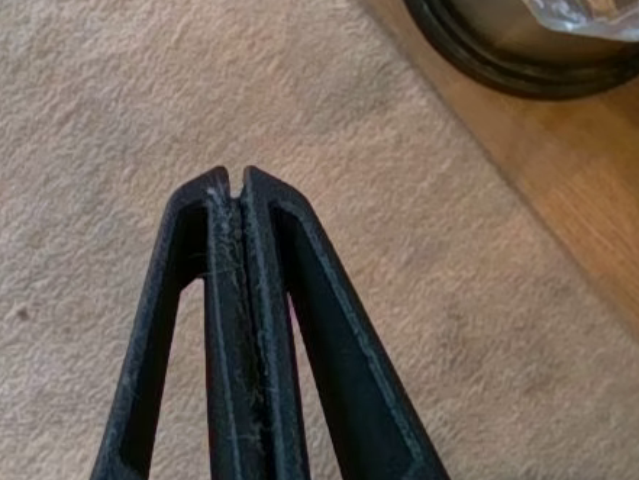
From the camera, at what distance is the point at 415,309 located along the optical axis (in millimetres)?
703

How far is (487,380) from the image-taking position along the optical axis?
708 millimetres

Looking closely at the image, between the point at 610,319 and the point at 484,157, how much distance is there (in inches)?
5.79

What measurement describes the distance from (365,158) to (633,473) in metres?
0.293

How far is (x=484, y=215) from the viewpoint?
721 millimetres

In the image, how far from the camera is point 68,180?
26.10 inches

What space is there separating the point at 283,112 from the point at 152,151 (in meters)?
0.099

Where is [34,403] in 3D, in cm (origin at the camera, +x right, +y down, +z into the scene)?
(-19.9, 11.5, 64.1)

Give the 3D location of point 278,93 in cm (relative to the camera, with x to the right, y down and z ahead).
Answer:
(-3.2, -10.5, 70.1)

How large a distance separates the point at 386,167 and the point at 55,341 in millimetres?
268

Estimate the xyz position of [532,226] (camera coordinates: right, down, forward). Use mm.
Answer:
(149, -8, 727)

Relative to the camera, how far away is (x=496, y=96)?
0.735m

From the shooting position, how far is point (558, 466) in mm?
711

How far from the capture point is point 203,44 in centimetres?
69.4

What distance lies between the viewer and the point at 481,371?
2.321ft

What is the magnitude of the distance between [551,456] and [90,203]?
0.372 meters

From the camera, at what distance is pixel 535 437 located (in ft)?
2.329

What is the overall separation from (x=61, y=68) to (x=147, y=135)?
7.9cm
